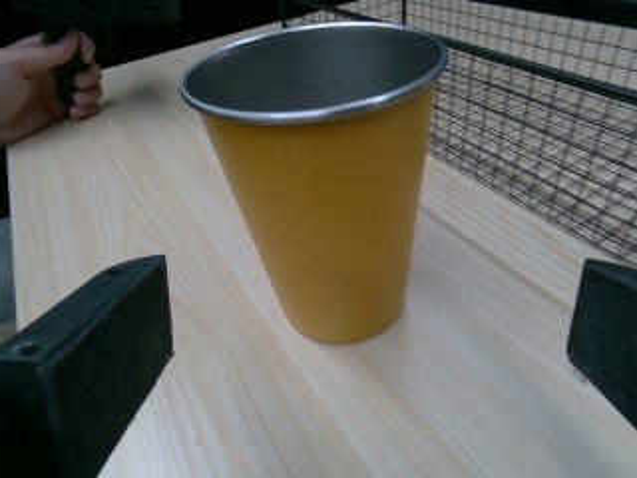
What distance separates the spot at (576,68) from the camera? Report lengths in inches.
15.3 inches
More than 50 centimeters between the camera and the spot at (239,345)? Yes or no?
no
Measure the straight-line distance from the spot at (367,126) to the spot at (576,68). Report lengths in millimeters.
373 millimeters
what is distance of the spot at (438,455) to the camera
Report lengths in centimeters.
15.0 centimeters
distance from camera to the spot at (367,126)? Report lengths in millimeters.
115 millimeters
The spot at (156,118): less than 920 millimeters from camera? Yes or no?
yes
